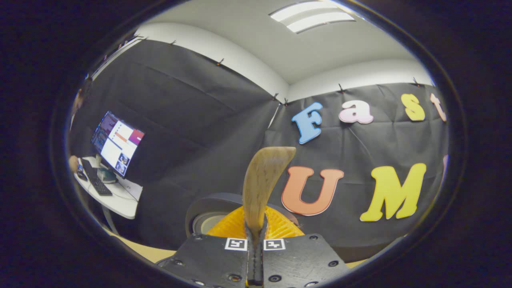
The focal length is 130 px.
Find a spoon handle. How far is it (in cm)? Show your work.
Pixel: (262, 184)
Edges: (244, 177), (272, 190)
Size in the image = sqrt((272 - 244)^2 + (190 - 177)^2) = 31 px
True size: about 2.4 cm
Distance from the camera = focal length * true size / size in the image = 130 * 2.4 / 31 = 10.1 cm
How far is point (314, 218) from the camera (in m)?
0.559
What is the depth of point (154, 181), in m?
0.817
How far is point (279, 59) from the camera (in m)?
1.540
